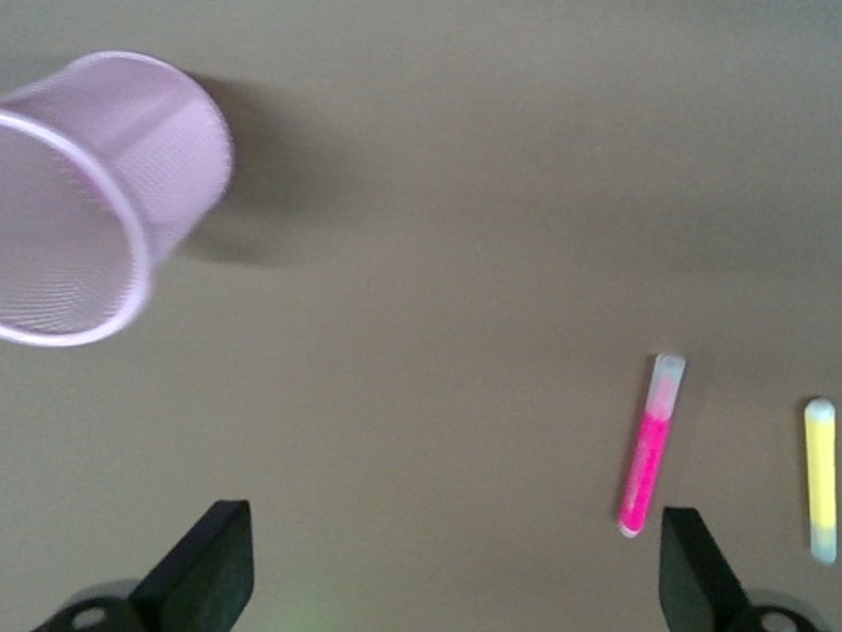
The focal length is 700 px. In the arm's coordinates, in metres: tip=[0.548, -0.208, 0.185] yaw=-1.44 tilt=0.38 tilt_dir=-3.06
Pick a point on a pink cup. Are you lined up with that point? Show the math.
Pink cup: at (67, 187)
Going straight down, the gripper lands at: (484, 232)
Gap right in the image ≈ -0.188 m
Gap up in the image ≈ 0.032 m
Image right, in the arm's axes = (cos(yaw), sin(yaw)) = (cos(-1.44), sin(-1.44)) = (0.130, -0.991)
Image up, in the arm's axes = (-sin(yaw), cos(yaw)) = (0.991, 0.130)
Move = gap right × image right + gap up × image up = -0.188 × (0.130, -0.991) + 0.032 × (0.991, 0.130) = (0.007, 0.190) m
New position = tip + move = (0.548, -0.208) + (0.007, 0.190) = (0.555, -0.018) m
Distance to move = √(0.007² + 0.190²) = 0.190 m
Lined up (within 0.02 m)? 0.190 ≥ 0.02, so no
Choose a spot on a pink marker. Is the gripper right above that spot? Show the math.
Pink marker: at (667, 366)
Going straight down, the gripper lands at: (484, 232)
Gap right in the image ≈ 0.096 m
Gap up in the image ≈ -0.079 m
Image right, in the arm's axes = (cos(yaw), sin(yaw)) = (cos(-1.44), sin(-1.44)) = (0.130, -0.991)
Image up, in the arm's axes = (-sin(yaw), cos(yaw)) = (0.991, 0.130)
Move = gap right × image right + gap up × image up = 0.096 × (0.130, -0.991) + (-0.079) × (0.991, 0.130) = (-0.066, -0.105) m
New position = tip + move = (0.548, -0.208) + (-0.066, -0.105) = (0.482, -0.313) m
Distance to move = √((-0.066)² + (-0.105)²) = 0.124 m
Lined up (within 0.02 m)? 0.124 ≥ 0.02, so no
